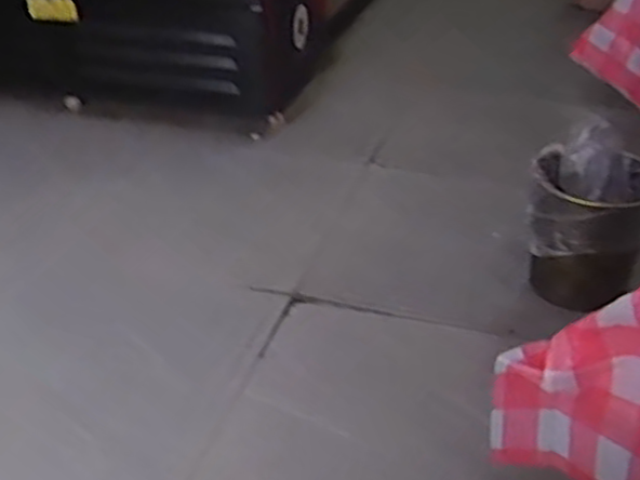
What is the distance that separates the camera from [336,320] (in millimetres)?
1563

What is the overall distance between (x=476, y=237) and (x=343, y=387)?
2.189 feet

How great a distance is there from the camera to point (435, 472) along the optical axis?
1235mm

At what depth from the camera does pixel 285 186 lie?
2119 millimetres

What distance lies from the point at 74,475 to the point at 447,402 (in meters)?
0.608

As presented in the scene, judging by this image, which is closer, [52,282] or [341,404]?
[341,404]

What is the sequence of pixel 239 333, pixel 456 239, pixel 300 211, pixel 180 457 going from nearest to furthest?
pixel 180 457, pixel 239 333, pixel 456 239, pixel 300 211

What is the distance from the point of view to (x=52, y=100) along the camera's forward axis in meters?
2.321

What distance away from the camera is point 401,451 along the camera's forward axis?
127.4 cm

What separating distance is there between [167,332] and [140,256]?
0.276 meters

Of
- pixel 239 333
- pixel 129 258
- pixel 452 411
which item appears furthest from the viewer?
pixel 129 258

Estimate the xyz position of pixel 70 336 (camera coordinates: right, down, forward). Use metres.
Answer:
(-0.444, 0.173, 1.449)

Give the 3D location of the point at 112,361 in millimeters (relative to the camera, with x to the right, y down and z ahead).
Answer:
(-355, 209, 1392)

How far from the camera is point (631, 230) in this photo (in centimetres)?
150.9

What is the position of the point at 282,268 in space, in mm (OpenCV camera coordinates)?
(-94, 72, 2024)

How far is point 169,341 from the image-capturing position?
4.718 feet

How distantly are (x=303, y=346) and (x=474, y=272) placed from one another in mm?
420

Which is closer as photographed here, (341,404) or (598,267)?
(341,404)

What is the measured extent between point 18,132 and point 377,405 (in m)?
1.130

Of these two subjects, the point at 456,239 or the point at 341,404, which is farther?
the point at 456,239

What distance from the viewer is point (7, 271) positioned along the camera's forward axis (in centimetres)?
158.4

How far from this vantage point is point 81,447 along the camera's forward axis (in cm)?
126.4

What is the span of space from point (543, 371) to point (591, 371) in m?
0.037
